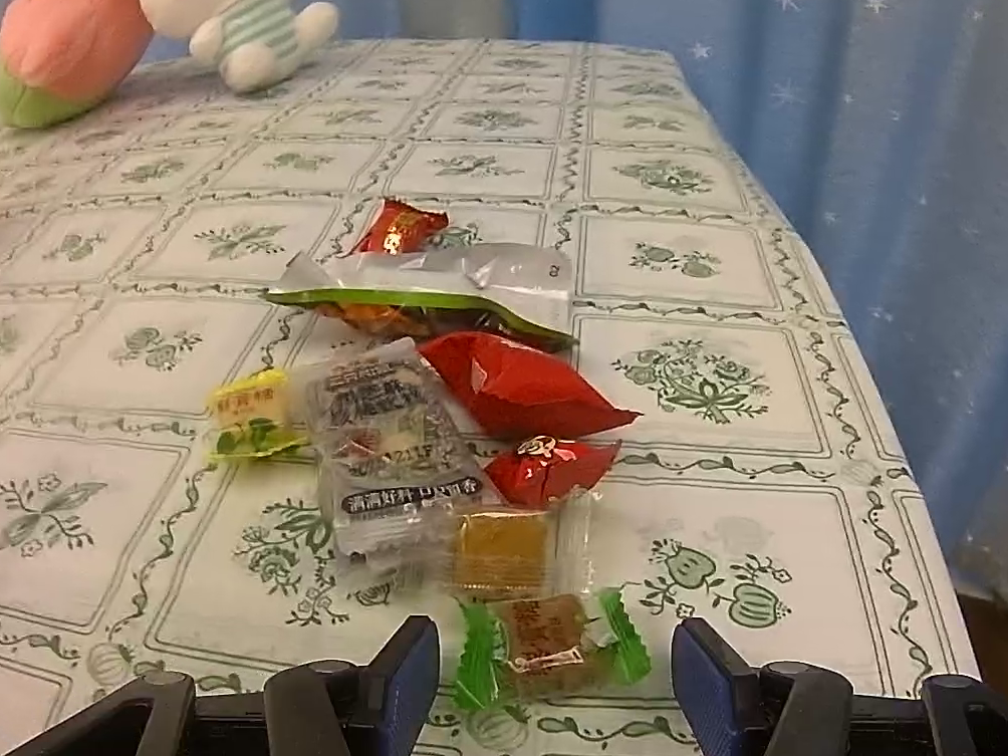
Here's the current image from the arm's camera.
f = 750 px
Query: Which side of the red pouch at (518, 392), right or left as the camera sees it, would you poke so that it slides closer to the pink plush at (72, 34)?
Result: Right
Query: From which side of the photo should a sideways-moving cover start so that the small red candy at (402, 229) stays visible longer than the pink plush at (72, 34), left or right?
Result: Left
